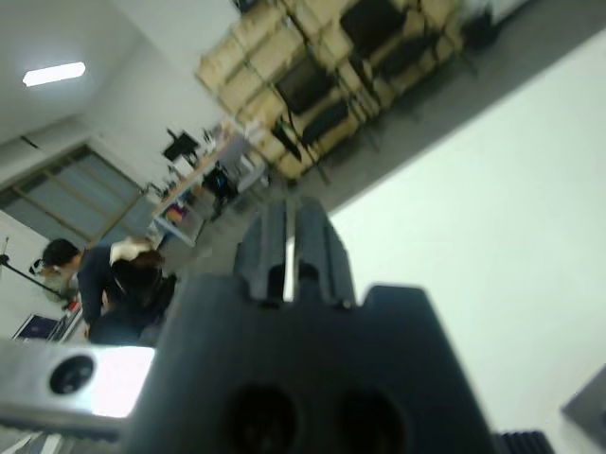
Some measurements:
- Which is at a greater distance from the camera, point column 177, row 100 or point column 482, row 30?
1: point column 177, row 100
2: point column 482, row 30
- 1
- For this image, determine the depth of the person seen at column 114, row 284.
1: 1.8 meters
2: 0.3 meters
3: 1.0 meters
4: 0.5 meters
- 1
- Tell me how far it is between the person seen at column 114, row 284 and point column 177, row 100.
1: 1.5 meters
2: 2.7 meters
- 2
- How far does point column 163, row 132 lie from the point of view of this shot?
1: 3.9 meters
2: 1.1 meters
3: 2.1 meters
- 1
- Any idea how far point column 163, row 132 is from point column 514, row 26?
1: 2.2 meters
2: 3.9 meters
3: 1.3 meters
- 2
